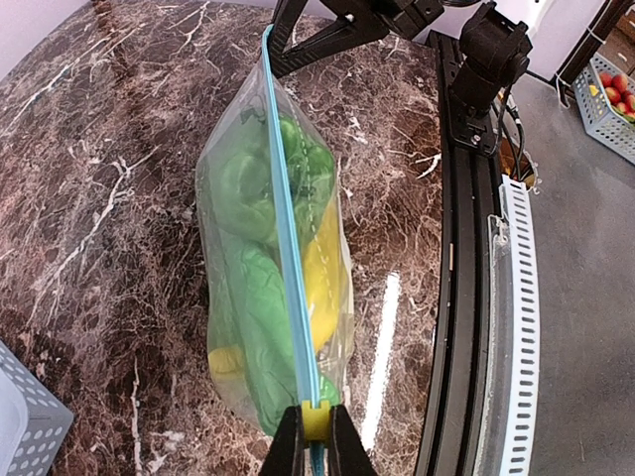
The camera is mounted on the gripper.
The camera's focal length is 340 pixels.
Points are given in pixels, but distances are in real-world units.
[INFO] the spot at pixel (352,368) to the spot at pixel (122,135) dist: 13 inches.
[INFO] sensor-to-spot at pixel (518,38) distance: 11 inches.
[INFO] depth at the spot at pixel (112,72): 15 inches.
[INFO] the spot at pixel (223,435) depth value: 9 inches.
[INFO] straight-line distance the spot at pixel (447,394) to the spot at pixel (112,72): 22 inches.
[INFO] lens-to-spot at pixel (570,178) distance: 16 inches.
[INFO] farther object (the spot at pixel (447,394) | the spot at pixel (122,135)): The spot at pixel (122,135).
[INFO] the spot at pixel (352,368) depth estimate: 10 inches.
